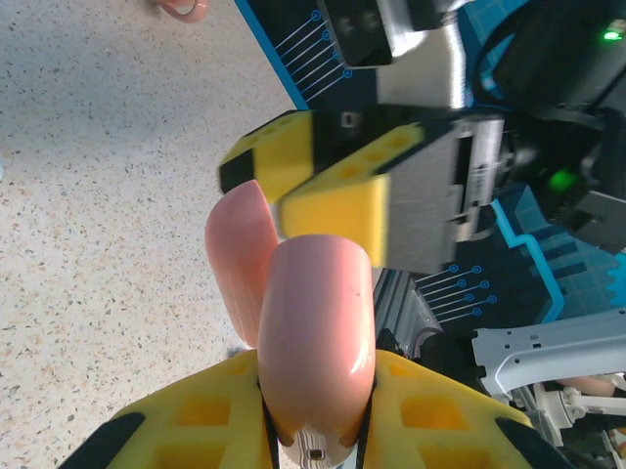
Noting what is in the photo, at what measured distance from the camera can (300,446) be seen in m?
0.07

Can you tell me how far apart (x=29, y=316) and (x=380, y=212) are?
9.24 inches

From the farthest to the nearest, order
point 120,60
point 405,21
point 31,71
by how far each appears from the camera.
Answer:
point 120,60
point 31,71
point 405,21

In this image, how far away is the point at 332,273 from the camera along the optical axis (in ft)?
0.22

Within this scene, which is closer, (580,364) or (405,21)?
(405,21)

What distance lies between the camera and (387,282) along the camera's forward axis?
2.276 feet

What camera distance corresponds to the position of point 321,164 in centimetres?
21.7

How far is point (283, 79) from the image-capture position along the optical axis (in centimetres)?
69.0

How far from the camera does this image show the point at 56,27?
1.087 feet

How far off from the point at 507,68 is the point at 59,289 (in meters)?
0.31

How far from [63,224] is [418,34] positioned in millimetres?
264

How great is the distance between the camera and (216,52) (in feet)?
1.73

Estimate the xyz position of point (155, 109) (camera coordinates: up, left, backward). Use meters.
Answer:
(0.128, 0.163, -0.390)

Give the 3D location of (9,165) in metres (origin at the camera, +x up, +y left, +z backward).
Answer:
(0.047, 0.209, -0.259)

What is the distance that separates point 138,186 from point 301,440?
322mm

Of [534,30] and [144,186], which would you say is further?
[144,186]

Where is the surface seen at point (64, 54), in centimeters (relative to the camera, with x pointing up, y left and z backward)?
(15.7, 21.7, -32.8)

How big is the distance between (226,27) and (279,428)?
2.050ft

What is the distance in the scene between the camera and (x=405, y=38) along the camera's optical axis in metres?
0.17

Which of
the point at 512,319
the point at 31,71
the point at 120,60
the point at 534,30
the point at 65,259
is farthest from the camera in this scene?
the point at 512,319

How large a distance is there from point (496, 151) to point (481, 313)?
0.69 meters

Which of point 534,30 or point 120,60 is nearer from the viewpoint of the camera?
point 534,30

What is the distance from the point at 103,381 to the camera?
25.5 centimetres
